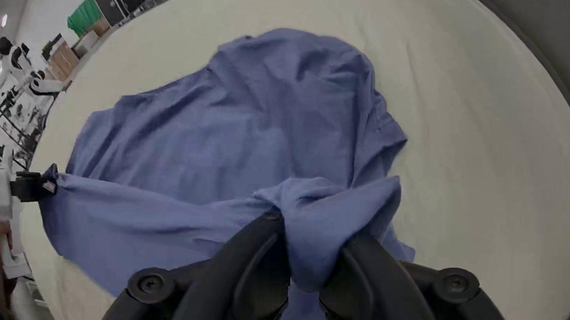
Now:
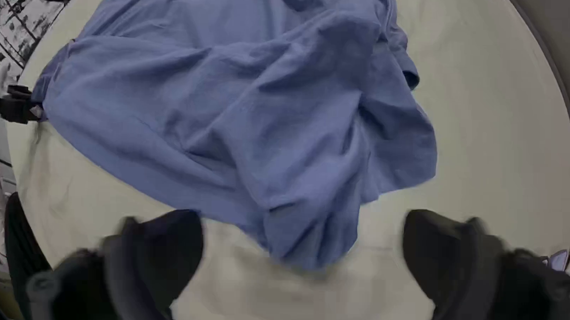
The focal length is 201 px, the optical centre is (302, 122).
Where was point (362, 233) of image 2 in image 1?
out of view
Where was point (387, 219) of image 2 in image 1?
out of view
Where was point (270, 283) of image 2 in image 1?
out of view
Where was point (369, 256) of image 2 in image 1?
out of view
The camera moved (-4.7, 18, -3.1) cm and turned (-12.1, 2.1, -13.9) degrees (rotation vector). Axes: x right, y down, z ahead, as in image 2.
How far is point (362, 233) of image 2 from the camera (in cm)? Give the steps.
In image 1: out of view, so can't triangulate
Estimated depth: about 11.8 cm
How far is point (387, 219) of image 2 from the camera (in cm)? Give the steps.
In image 1: out of view, so can't triangulate
Estimated depth: about 12.1 cm
